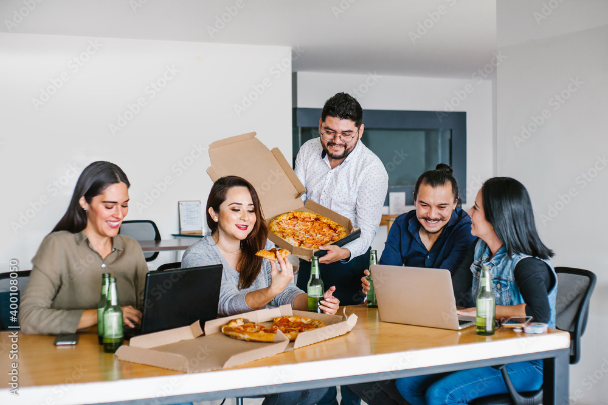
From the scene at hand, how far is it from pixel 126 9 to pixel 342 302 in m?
2.90

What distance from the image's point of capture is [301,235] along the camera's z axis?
2.40 meters

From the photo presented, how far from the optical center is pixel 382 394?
2.03 metres

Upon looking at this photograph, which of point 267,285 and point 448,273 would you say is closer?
point 448,273

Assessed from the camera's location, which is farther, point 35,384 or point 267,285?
point 267,285

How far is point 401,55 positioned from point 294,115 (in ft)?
4.70

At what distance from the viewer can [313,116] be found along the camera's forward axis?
20.3ft

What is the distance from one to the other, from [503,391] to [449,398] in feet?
0.67

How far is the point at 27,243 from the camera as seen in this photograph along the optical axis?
4.64 metres

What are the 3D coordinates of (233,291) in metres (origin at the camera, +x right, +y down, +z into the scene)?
(-0.27, 0.33, 1.95)

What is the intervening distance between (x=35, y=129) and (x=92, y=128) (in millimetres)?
472

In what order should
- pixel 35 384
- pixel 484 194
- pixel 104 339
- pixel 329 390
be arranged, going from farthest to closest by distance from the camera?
pixel 329 390 > pixel 484 194 > pixel 104 339 > pixel 35 384

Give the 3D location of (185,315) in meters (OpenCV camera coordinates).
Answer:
(-0.36, 0.34, 1.56)

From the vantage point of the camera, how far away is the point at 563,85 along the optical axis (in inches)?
115

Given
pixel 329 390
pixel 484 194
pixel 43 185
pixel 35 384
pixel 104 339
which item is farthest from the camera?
pixel 43 185

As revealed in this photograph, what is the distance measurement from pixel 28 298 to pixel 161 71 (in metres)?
3.68

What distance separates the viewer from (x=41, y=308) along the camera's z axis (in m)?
1.64

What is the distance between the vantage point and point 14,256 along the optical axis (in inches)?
181

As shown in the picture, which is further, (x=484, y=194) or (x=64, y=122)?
(x=64, y=122)

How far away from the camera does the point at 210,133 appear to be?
508cm

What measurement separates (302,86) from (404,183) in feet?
5.83

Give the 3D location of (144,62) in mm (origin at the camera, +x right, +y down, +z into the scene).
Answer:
(-1504, -1318, 4898)

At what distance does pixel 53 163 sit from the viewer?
469 centimetres
